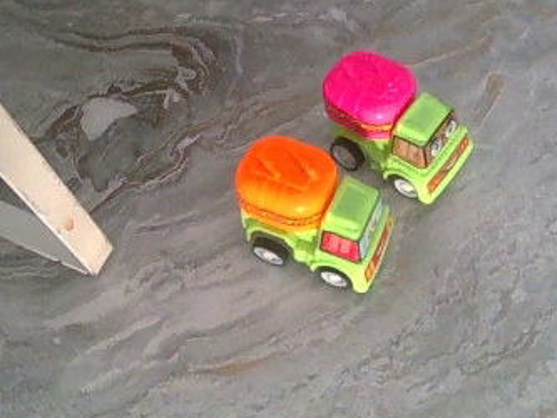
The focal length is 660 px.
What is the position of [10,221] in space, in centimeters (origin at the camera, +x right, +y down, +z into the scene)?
(-9.6, 0.4, 23.4)

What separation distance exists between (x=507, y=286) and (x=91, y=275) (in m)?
0.14

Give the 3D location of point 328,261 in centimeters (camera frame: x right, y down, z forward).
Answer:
(1.6, 1.6, 20.6)

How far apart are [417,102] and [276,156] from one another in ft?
0.17

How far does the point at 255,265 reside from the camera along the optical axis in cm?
22.3

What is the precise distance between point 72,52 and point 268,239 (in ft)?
0.42

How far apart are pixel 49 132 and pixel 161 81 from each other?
0.05 metres

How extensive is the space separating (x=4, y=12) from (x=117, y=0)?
0.05 m

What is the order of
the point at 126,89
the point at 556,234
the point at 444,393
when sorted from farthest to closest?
the point at 126,89
the point at 556,234
the point at 444,393

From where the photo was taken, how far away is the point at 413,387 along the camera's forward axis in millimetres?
201

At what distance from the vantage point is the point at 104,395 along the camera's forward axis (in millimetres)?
206

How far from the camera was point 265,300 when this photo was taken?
21.7 centimetres

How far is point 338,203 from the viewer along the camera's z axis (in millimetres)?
197

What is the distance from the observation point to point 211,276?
0.22 meters

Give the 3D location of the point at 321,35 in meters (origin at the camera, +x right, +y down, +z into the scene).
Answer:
(0.018, -0.071, 0.267)

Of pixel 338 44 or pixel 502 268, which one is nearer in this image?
pixel 502 268

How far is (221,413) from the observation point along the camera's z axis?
0.20 meters

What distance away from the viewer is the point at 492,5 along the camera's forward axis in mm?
269

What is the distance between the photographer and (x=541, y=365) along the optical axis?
0.20 m

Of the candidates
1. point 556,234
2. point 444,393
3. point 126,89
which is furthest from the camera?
point 126,89

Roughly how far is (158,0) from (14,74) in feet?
0.22

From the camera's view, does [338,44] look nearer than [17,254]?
No
